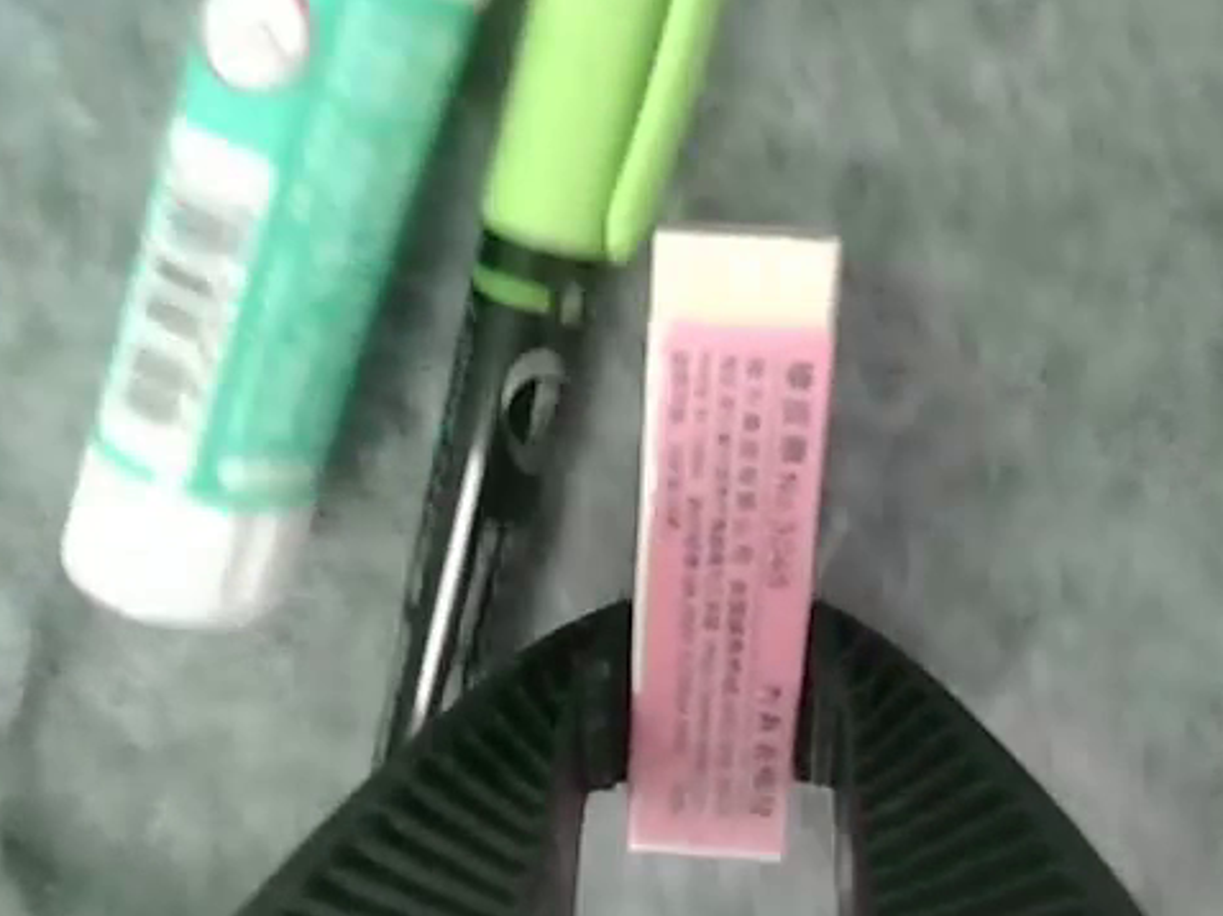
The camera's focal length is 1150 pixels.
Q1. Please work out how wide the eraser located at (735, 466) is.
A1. roughly 1.7 cm

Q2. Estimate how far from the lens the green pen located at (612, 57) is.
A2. roughly 9.6 cm

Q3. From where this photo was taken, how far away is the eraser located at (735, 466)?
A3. roughly 10.4 cm

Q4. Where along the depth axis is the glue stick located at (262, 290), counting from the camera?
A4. roughly 9.5 cm

